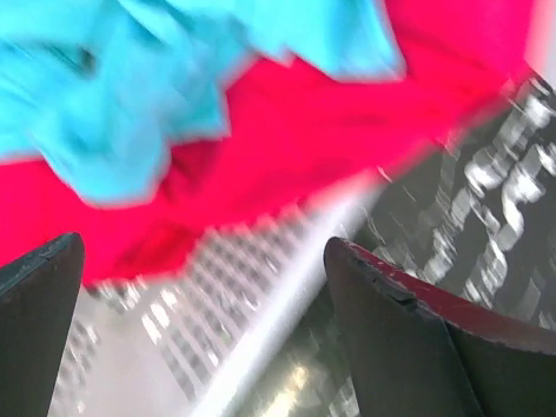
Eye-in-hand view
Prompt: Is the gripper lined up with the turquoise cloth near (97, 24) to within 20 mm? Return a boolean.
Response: False

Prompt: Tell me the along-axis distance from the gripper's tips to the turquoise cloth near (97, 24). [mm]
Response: Something like 85 mm.

